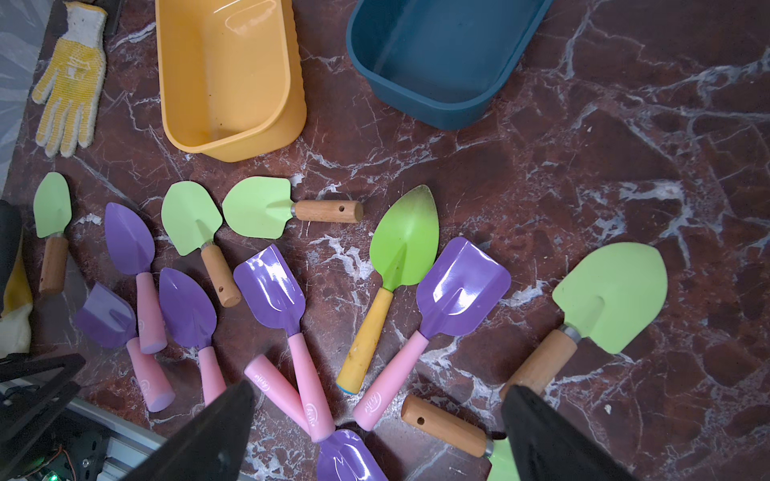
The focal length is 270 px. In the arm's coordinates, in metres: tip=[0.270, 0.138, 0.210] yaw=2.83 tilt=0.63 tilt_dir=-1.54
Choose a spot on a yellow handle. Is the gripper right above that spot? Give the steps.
Yellow handle: pixel (365, 343)
Spot straight below the gripper: (421, 317)
Error right in the image ≈ -0.055 m
Error up in the image ≈ -0.023 m
Image right, in the arm's axes = (cos(yaw), sin(yaw)) = (cos(2.83), sin(2.83)) = (-0.952, 0.307)
Image up, in the arm's axes = (-sin(yaw), cos(yaw)) = (-0.307, -0.952)
Move = error right × image right + error up × image up = -0.055 × (-0.952, 0.307) + (-0.023) × (-0.307, -0.952) = (0.059, 0.005) m
New position = tip + move = (0.270, 0.138) + (0.059, 0.005) = (0.329, 0.143) m
Length of the move = √(0.059² + 0.005²) = 0.059 m
Lined up (within 0.02 m)? 0.059 ≥ 0.02, so no
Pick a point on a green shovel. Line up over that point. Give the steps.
Green shovel: pixel (404, 241)
Spot straight below the gripper: (421, 317)
Error right in the image ≈ -0.017 m
Error up in the image ≈ 0.076 m
Image right, in the arm's axes = (cos(yaw), sin(yaw)) = (cos(2.83), sin(2.83)) = (-0.952, 0.307)
Image up, in the arm's axes = (-sin(yaw), cos(yaw)) = (-0.307, -0.952)
Move = error right × image right + error up × image up = -0.017 × (-0.952, 0.307) + 0.076 × (-0.307, -0.952) = (-0.007, -0.078) m
New position = tip + move = (0.270, 0.138) + (-0.007, -0.078) = (0.263, 0.060) m
Length of the move = √((-0.007)² + (-0.078)²) = 0.078 m
Lined up before the move (within 0.02 m)? 0.078 ≥ 0.02, so no
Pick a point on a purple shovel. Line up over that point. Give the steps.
Purple shovel: pixel (463, 286)
Spot straight below the gripper: (421, 317)
Error right in the image ≈ 0.043 m
Error up in the image ≈ 0.032 m
Image right, in the arm's axes = (cos(yaw), sin(yaw)) = (cos(2.83), sin(2.83)) = (-0.952, 0.307)
Image up, in the arm's axes = (-sin(yaw), cos(yaw)) = (-0.307, -0.952)
Move = error right × image right + error up × image up = 0.043 × (-0.952, 0.307) + 0.032 × (-0.307, -0.952) = (-0.051, -0.017) m
New position = tip + move = (0.270, 0.138) + (-0.051, -0.017) = (0.219, 0.121) m
Length of the move = √((-0.051)² + (-0.017)²) = 0.054 m
Lined up before the move (within 0.02 m)? 0.054 ≥ 0.02, so no
